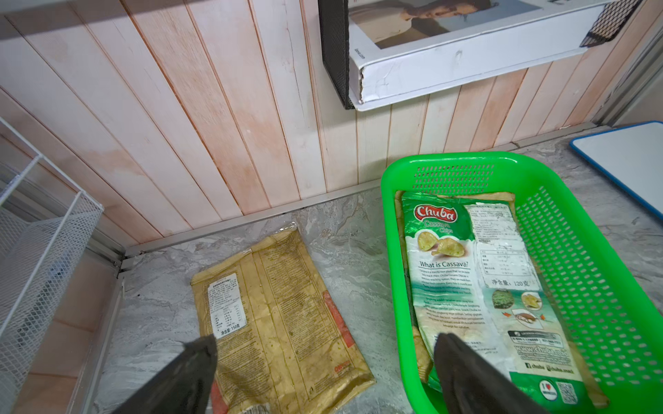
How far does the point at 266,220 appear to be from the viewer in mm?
484

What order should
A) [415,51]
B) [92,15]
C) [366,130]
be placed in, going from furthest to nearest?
[366,130] > [92,15] > [415,51]

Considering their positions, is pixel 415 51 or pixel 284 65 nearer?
pixel 415 51

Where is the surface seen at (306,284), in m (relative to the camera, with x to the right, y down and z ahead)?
(-0.033, 0.114, 0.384)

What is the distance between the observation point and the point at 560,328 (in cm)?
29.7

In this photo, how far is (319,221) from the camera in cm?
46.6

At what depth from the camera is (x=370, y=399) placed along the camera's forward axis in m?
0.299

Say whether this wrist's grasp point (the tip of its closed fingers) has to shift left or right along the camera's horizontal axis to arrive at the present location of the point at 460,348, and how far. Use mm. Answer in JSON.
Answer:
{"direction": "right", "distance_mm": 47}

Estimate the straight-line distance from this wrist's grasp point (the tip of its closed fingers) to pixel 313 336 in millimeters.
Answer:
275

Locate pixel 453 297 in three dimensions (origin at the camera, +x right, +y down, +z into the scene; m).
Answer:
(0.176, 0.113, 0.320)

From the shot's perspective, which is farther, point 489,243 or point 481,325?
point 489,243

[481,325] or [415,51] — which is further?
[481,325]

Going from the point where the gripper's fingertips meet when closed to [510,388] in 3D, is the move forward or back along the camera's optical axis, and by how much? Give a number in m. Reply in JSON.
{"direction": "back", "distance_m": 0.033}

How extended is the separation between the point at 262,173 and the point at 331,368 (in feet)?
1.099

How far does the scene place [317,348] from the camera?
0.330 m

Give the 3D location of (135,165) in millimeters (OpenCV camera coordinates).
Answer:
(-322, -71, 391)

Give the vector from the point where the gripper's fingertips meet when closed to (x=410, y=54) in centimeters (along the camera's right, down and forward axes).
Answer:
(7.8, -18.7, 12.0)

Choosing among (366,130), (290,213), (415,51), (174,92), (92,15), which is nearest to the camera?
(415,51)

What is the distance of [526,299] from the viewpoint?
1.044ft

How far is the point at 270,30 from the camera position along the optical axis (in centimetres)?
30.9

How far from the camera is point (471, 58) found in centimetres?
23.1

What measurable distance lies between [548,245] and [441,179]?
17.2 centimetres

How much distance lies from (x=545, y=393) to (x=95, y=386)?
0.602 metres

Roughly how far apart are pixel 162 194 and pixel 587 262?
0.663 metres

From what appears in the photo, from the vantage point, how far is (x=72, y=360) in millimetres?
375

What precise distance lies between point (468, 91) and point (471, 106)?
0.034 metres

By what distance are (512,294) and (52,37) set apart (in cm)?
64.5
